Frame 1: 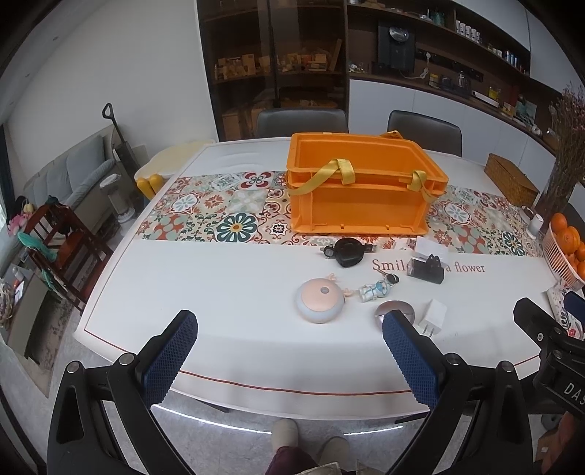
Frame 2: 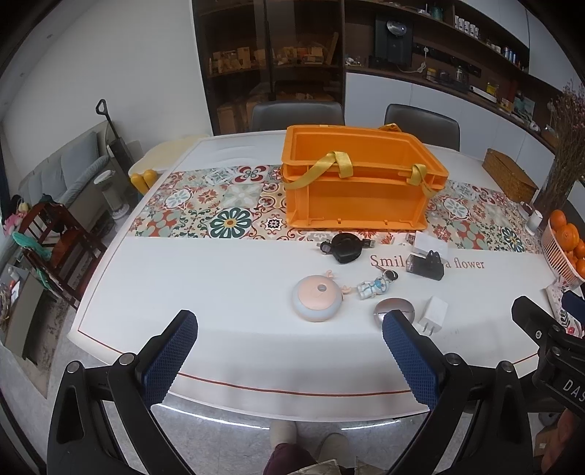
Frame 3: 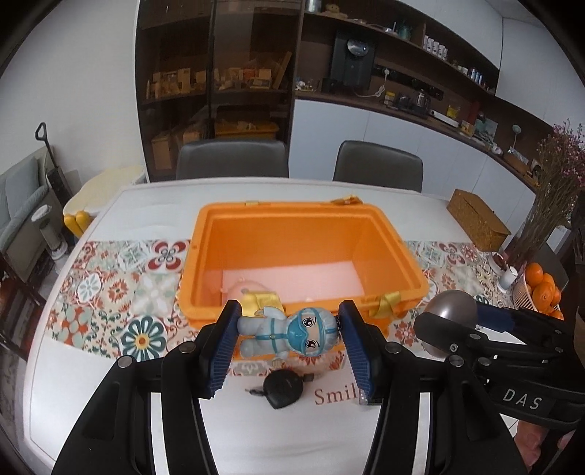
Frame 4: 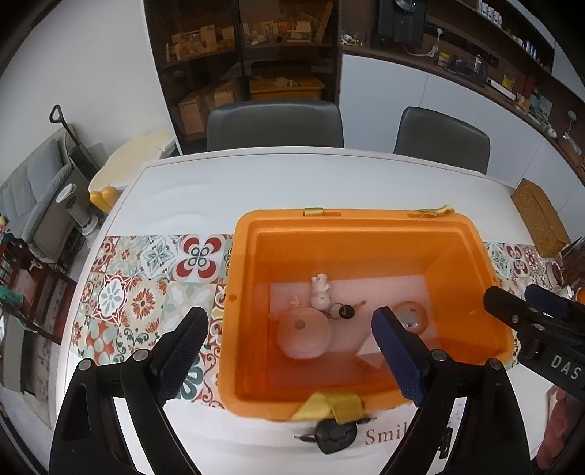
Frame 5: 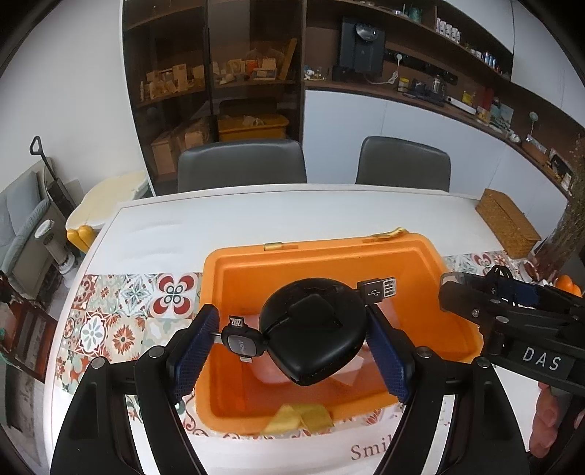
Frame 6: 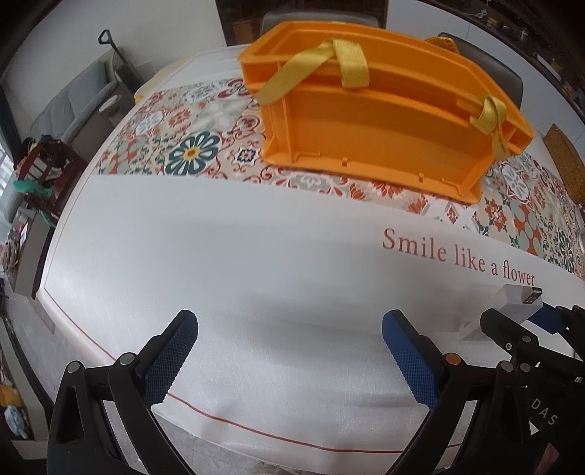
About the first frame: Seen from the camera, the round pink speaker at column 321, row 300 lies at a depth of 30.9cm.
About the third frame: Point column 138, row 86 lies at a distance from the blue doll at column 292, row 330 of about 136.7cm.
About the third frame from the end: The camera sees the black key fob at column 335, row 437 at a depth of 19.8cm.
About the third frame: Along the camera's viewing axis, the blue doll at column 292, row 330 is 9.8cm out.
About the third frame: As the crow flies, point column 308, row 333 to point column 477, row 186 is 207.1cm.
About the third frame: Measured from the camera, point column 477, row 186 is 134.2cm away.
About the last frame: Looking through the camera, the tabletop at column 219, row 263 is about 22.5cm away.
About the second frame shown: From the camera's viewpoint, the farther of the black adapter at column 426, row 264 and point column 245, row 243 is point column 245, row 243.
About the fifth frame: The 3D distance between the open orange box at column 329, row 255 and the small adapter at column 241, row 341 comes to 18.5cm.
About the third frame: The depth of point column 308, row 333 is 9.7cm.
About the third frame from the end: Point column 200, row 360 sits 27.6cm from the camera.
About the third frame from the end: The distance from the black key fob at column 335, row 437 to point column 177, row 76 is 140.6cm.
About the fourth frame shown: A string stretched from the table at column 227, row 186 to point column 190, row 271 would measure 21.6cm.
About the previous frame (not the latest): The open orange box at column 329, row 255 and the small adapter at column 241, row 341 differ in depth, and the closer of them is the small adapter.
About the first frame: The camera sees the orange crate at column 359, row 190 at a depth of 36.3cm.
